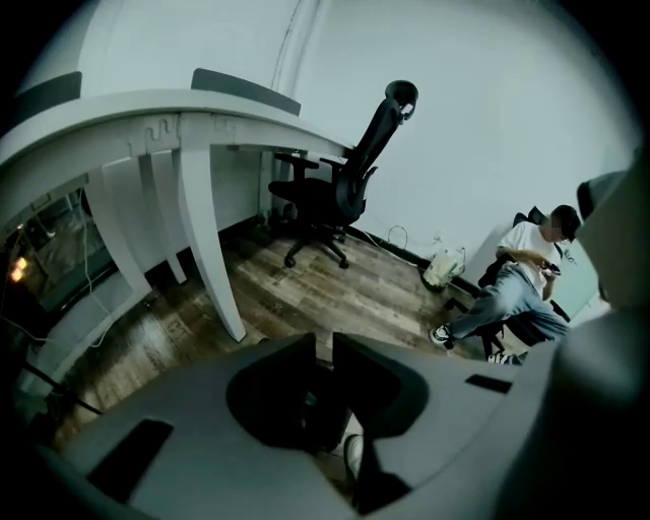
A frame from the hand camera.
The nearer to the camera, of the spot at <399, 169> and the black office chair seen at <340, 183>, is the black office chair seen at <340, 183>.
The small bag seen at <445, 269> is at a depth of 102.9 cm.
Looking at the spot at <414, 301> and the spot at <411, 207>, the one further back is the spot at <411, 207>.
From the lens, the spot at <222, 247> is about 97.5 cm away.
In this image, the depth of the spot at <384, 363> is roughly 6.4 cm.
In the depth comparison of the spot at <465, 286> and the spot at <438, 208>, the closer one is the spot at <438, 208>.
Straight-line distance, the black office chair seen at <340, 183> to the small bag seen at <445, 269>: 103.7 cm.
